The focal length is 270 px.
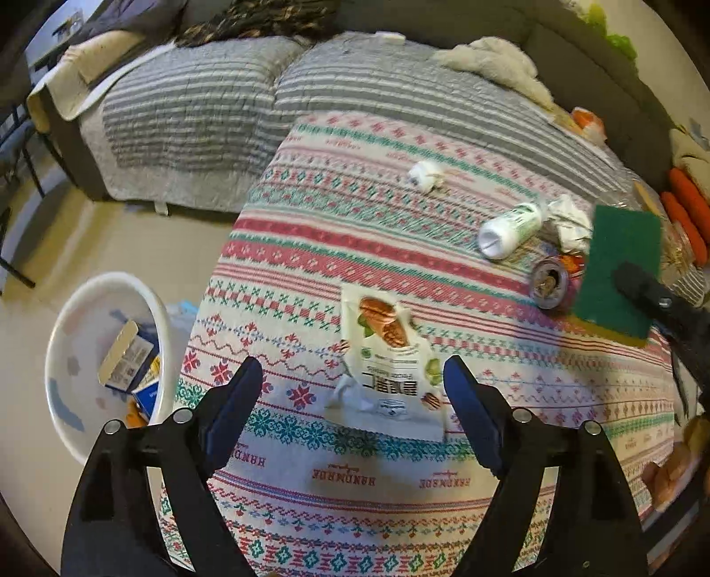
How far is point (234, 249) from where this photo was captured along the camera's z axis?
0.211 meters

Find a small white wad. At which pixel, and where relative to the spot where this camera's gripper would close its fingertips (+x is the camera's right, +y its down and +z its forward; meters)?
[423, 175], offset (0.070, -0.151, 0.127)

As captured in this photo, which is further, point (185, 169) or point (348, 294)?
point (185, 169)

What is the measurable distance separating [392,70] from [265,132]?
0.731 feet

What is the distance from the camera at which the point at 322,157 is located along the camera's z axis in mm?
269

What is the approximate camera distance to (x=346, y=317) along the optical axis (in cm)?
18.4

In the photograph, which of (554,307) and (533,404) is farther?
(554,307)

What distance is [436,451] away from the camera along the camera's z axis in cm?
15.8

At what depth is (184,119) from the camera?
13.16 inches

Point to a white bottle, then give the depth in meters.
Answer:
[509,227], 0.218 meters

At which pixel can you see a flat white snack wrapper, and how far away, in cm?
(389, 358), 17.4 cm

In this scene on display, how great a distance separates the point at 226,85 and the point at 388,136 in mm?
272

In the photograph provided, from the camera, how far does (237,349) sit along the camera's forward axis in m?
0.171

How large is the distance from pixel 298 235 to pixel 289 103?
0.250 m

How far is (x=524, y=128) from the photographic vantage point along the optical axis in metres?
0.319

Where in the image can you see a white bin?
(104, 363)

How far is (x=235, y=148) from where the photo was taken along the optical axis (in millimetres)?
388

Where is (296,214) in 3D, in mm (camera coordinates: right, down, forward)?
(-51, -66, 229)

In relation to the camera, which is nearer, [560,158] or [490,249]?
[490,249]

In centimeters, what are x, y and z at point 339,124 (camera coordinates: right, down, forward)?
(-2.0, -20.5, 29.7)

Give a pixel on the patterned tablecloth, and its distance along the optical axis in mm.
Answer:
(399, 248), 228 mm

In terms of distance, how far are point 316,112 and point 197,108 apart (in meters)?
0.211
